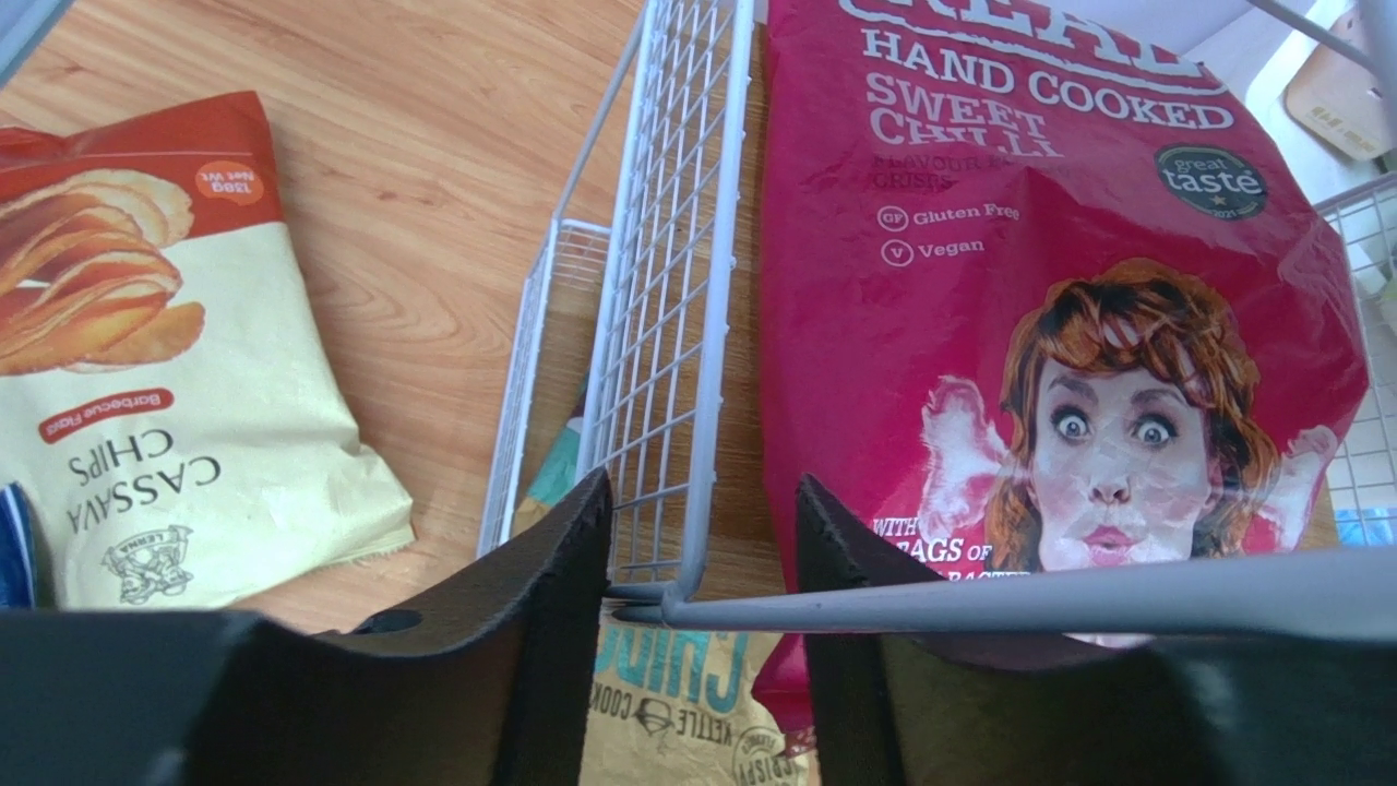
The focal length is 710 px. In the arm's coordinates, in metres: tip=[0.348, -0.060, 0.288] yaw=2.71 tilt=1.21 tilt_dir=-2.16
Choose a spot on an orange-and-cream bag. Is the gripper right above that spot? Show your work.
Orange-and-cream bag: pixel (147, 378)
Going straight down, the gripper lands at: (509, 567)
Error right in the picture ≈ -0.161 m
Error up in the picture ≈ 0.063 m
Picture right, in the arm's axes = (cos(yaw), sin(yaw)) = (cos(2.71), sin(2.71)) = (-0.908, 0.418)
Picture up, in the arm's axes = (-sin(yaw), cos(yaw)) = (-0.418, -0.908)
Move = error right × picture right + error up × picture up = -0.161 × (-0.908, 0.418) + 0.063 × (-0.418, -0.908) = (0.120, -0.125) m
Target = tip + move = (0.348, -0.060) + (0.120, -0.125) = (0.468, -0.185) m
Length of the move = √(0.120² + (-0.125)²) = 0.173 m
Lined up (within 0.02 m)? 0.173 ≥ 0.02, so no
